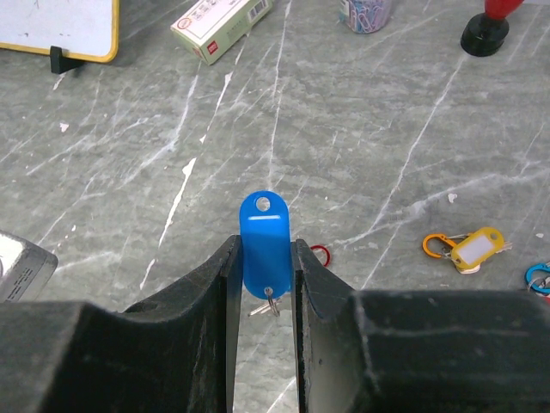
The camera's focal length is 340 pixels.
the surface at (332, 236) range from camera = 31.3 cm
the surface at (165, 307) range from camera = 7.4 cm
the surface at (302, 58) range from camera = 39.1 cm
